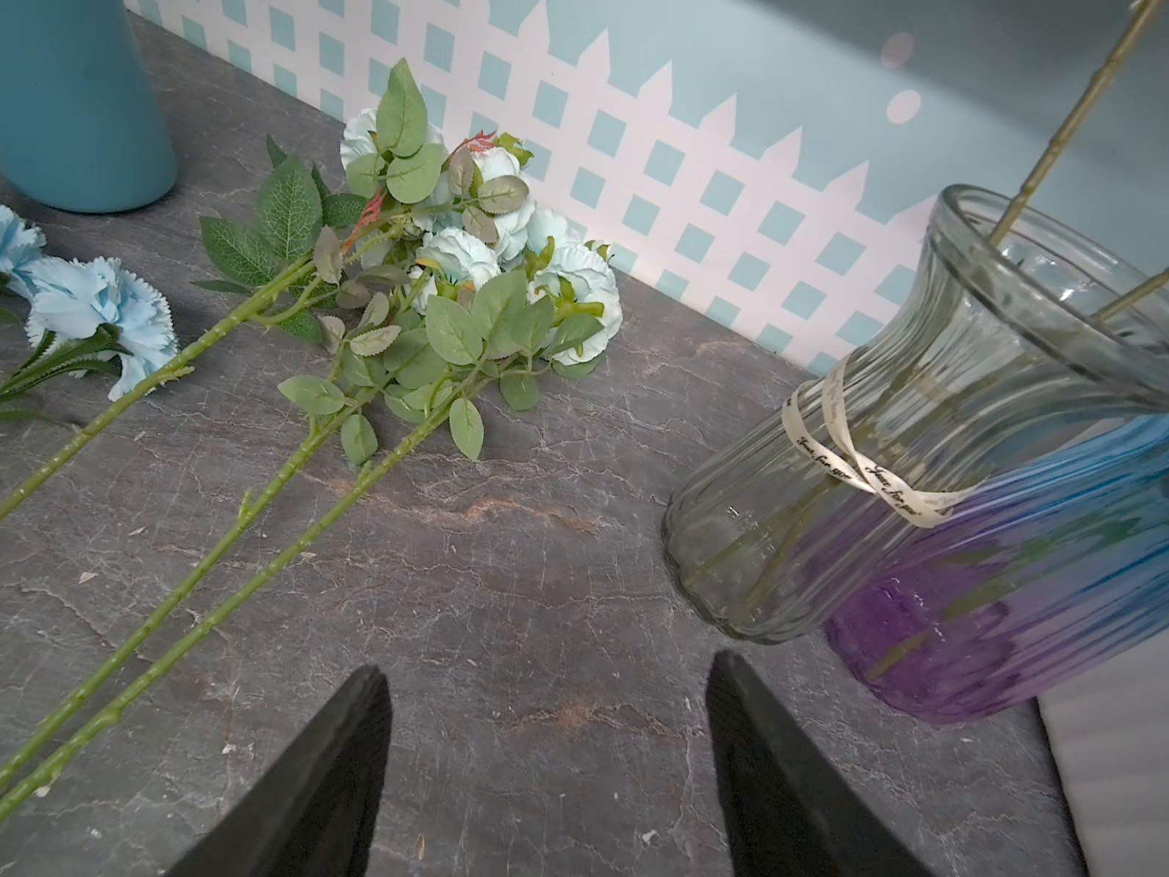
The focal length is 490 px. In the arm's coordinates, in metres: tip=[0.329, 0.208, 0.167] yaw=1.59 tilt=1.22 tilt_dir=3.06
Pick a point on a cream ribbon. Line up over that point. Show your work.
Cream ribbon: at (923, 506)
Spot straight below the gripper: (441, 815)
Error right in the picture ≈ 0.168 m
Error up in the picture ≈ 0.088 m
Picture right, in the arm's axes = (cos(yaw), sin(yaw)) = (cos(1.59), sin(1.59)) = (-0.019, 1.000)
Picture up, in the arm's axes = (-sin(yaw), cos(yaw)) = (-1.000, -0.019)
Move = error right * picture right + error up * picture up = 0.168 * (-0.019, 1.000) + 0.088 * (-1.000, -0.019) = (-0.091, 0.166) m
Target = tip + move = (0.329, 0.208) + (-0.091, 0.166) = (0.238, 0.374) m
Length of the move = sqrt((-0.091)^2 + 0.166^2) = 0.189 m
Lined up before moving (within 0.02 m)? 0.189 >= 0.02, so no
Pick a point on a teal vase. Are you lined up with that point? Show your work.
Teal vase: at (47, 59)
Spot straight below the gripper: (441, 815)
Error right in the picture ≈ -0.285 m
Error up in the picture ≈ 0.303 m
Picture right, in the arm's axes = (cos(yaw), sin(yaw)) = (cos(1.59), sin(1.59)) = (-0.019, 1.000)
Picture up, in the arm's axes = (-sin(yaw), cos(yaw)) = (-1.000, -0.019)
Move = error right * picture right + error up * picture up = -0.285 * (-0.019, 1.000) + 0.303 * (-1.000, -0.019) = (-0.298, -0.291) m
Target = tip + move = (0.329, 0.208) + (-0.298, -0.291) = (0.031, -0.083) m
Length of the move = sqrt((-0.298)^2 + (-0.291)^2) = 0.417 m
Lined up (within 0.02 m)? 0.417 >= 0.02, so no
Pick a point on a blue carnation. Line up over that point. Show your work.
Blue carnation: at (85, 294)
Spot straight below the gripper: (441, 815)
Error right in the picture ≈ -0.213 m
Error up in the picture ≈ 0.181 m
Picture right, in the arm's axes = (cos(yaw), sin(yaw)) = (cos(1.59), sin(1.59)) = (-0.019, 1.000)
Picture up, in the arm's axes = (-sin(yaw), cos(yaw)) = (-1.000, -0.019)
Move = error right * picture right + error up * picture up = -0.213 * (-0.019, 1.000) + 0.181 * (-1.000, -0.019) = (-0.177, -0.216) m
Target = tip + move = (0.329, 0.208) + (-0.177, -0.216) = (0.152, -0.008) m
Length of the move = sqrt((-0.177)^2 + (-0.216)^2) = 0.279 m
Lined up before moving (within 0.02 m)? 0.279 >= 0.02, so no
